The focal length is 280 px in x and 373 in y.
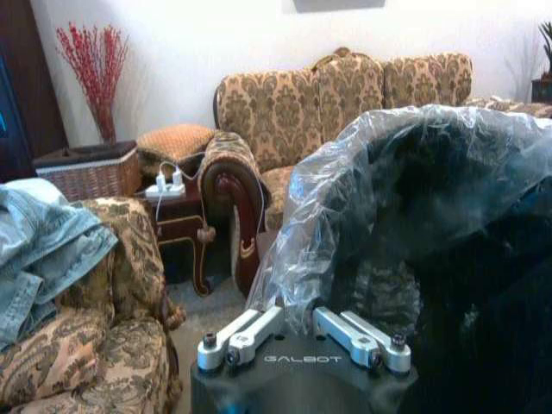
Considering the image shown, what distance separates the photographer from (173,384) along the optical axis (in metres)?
1.026

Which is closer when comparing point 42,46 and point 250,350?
point 250,350

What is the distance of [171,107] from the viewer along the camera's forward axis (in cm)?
219.8

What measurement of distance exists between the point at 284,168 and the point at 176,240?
33.16 inches

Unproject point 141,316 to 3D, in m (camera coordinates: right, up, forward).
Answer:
(-0.440, -0.255, 0.895)

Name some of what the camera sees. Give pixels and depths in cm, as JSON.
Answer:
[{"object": "bin", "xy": [414, 208], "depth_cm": 22.0}]

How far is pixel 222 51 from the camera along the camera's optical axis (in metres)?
2.176

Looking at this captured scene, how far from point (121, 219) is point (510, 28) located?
337.5 centimetres

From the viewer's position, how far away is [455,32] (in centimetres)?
248.0

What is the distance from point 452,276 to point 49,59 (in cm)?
261.3

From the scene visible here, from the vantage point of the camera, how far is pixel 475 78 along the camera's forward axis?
2.621 meters

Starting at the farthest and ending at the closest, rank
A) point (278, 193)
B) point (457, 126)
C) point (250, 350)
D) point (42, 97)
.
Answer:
1. point (42, 97)
2. point (278, 193)
3. point (457, 126)
4. point (250, 350)

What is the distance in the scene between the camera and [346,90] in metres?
2.122

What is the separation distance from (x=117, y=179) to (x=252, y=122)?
926 mm

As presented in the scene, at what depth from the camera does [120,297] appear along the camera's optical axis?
2.924ft

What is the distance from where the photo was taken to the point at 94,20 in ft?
6.435

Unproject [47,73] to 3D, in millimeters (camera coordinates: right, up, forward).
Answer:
(-1622, 716, 1947)

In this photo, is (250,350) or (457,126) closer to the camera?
(250,350)
